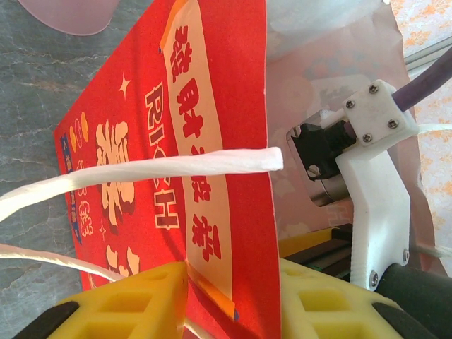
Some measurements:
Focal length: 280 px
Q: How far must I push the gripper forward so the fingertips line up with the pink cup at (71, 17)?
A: 0.264 meters.
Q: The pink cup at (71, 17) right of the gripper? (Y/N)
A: N.
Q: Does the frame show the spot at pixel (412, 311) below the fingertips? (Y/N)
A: Y.
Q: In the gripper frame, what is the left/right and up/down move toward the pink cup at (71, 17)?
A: 0.166 meters to the left / 0.091 meters up.
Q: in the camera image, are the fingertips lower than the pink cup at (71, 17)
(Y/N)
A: Y.
